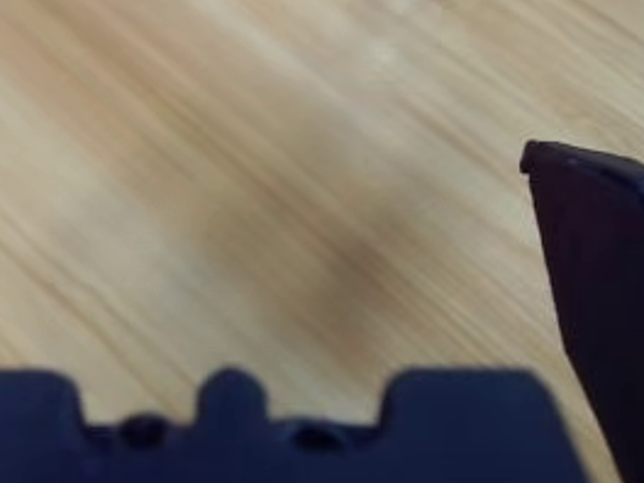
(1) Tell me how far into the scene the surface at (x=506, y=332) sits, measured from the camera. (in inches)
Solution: 11.0
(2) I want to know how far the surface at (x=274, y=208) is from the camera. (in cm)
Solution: 28.3
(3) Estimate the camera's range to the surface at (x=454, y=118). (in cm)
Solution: 29.7
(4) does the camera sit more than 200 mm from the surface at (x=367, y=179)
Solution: yep
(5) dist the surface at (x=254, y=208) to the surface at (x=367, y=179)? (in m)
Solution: 0.046
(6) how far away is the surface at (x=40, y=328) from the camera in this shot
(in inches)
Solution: 10.5
